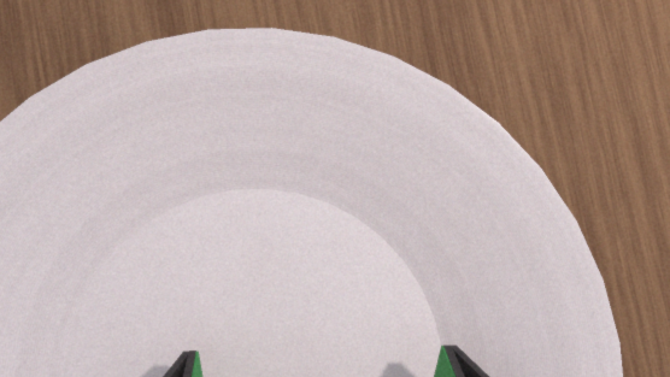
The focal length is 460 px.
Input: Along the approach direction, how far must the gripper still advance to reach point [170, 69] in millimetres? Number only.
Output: 49
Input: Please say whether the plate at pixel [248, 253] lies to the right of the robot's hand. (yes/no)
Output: No
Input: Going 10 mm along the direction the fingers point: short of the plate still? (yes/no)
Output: Yes
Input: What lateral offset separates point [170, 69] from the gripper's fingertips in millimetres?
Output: 45 left
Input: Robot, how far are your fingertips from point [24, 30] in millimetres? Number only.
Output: 151
